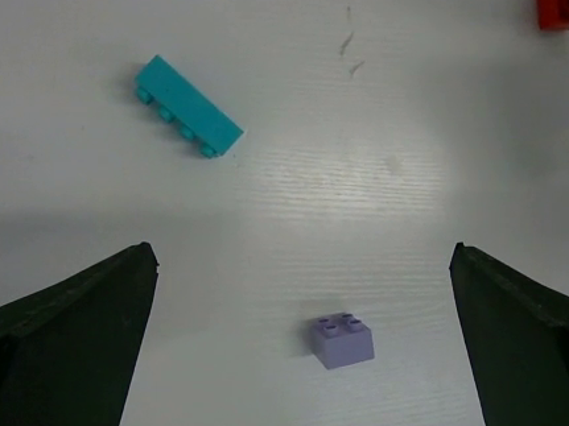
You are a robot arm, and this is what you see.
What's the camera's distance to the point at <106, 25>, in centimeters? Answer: 30.9 cm
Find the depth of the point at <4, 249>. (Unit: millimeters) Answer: 304 mm
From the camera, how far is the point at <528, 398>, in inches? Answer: 3.7 in
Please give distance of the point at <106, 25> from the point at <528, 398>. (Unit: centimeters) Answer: 30.0 cm
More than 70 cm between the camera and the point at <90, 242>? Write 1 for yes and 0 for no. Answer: 0
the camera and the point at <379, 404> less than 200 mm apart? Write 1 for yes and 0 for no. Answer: 0
